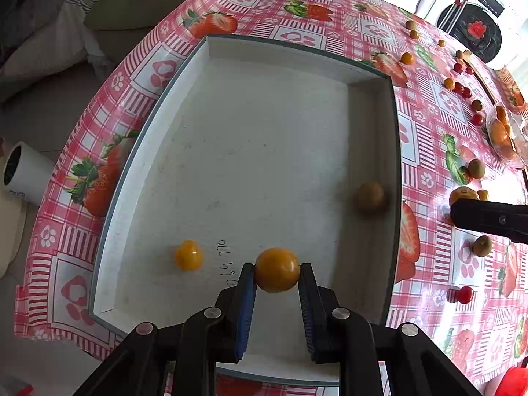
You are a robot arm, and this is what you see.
hey, in this photo is the yellow-orange tomato seen at (277, 270) on the left or right side of the brown kiwi-like fruit seen at (370, 196)? Format: JSON
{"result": "left"}
In terms of the image's left and right, which way does the small yellow tomato seen at (189, 255) go to reach the brown kiwi-like fruit seen at (370, 196)? Format: JSON
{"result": "right"}
Which way along the image's horizontal axis does the yellow-orange tomato seen at (277, 270) need to go to meet the white tray seen at (393, 145)? Reply with left or right. Format: JSON
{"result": "right"}
Does the yellow-orange tomato seen at (277, 270) measure under 1cm across? Format: JSON
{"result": false}
If the white tray seen at (393, 145) is the reference, is the yellow-orange tomato seen at (277, 270) closer to the camera or farther away? Format: JSON
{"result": "closer"}
